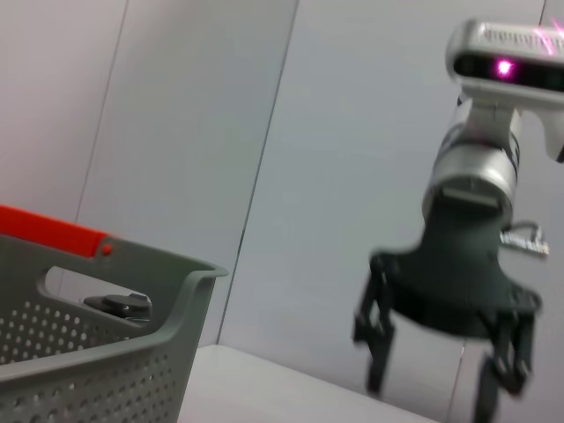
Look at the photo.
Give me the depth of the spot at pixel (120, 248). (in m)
0.436m
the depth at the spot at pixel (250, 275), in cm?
91.6cm
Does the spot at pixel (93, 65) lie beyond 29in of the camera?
no
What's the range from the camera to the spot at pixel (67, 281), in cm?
58.0cm
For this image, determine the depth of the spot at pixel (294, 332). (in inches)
35.0in
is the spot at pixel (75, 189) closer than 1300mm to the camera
yes
